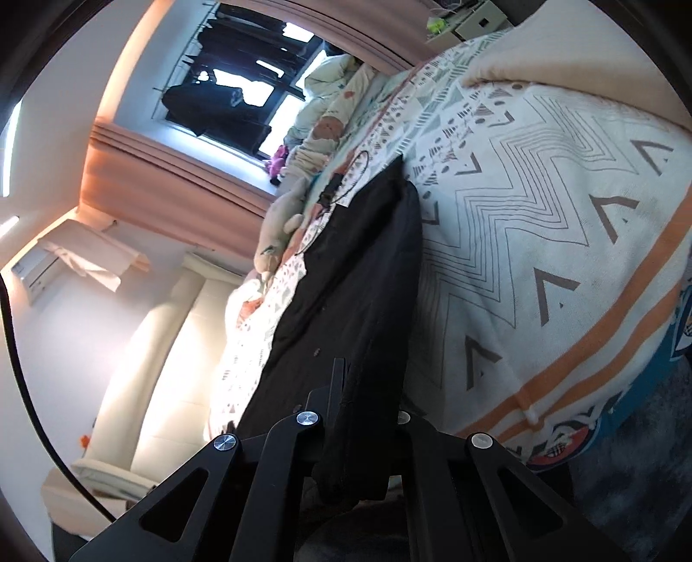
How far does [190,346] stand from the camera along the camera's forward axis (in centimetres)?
134.0

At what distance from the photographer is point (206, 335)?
1.455 meters

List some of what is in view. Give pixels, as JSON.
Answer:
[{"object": "cream wall", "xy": [72, 346]}]

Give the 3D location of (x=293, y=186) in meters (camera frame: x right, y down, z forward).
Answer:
(-0.387, -0.755, 1.672)

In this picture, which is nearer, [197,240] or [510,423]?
[510,423]

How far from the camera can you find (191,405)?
1.088 metres

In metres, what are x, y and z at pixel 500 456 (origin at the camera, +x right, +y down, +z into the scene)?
(0.042, 0.045, 0.057)

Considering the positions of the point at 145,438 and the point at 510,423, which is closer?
the point at 510,423

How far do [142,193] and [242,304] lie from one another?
49.25 inches

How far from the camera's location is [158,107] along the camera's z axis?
1.499 meters

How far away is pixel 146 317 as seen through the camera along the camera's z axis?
1.318 m

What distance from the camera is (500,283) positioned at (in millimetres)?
187

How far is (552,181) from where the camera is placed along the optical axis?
0.510 feet

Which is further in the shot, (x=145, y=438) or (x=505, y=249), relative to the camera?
(x=145, y=438)

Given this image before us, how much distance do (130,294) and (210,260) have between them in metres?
0.723

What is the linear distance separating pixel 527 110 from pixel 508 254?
18.5 centimetres

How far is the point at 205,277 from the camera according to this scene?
1.856m

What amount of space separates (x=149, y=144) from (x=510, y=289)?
2113 mm
